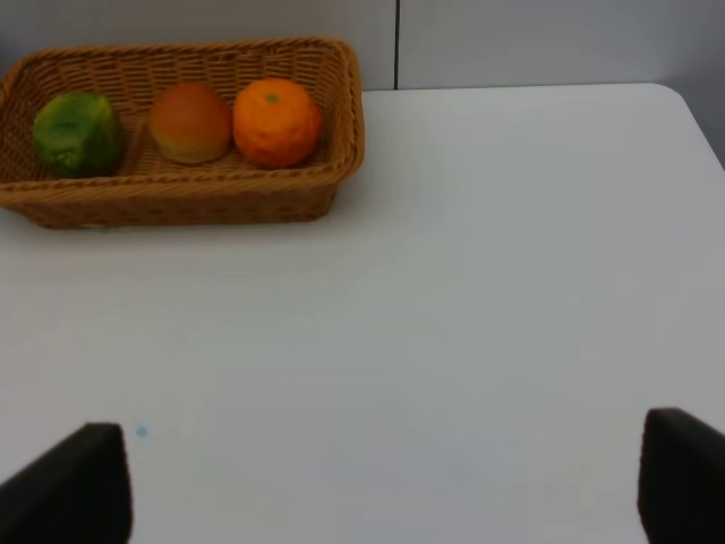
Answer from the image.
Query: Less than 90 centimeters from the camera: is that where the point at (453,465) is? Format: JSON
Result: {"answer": true}
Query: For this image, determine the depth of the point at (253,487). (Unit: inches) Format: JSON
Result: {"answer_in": 15.8}
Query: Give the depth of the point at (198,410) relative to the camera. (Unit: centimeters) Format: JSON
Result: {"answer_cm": 43.9}
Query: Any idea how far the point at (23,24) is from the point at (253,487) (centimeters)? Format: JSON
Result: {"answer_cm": 47.4}
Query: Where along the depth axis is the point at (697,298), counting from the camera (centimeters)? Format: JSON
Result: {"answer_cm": 49.4}
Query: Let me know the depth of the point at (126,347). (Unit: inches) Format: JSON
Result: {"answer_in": 18.7}
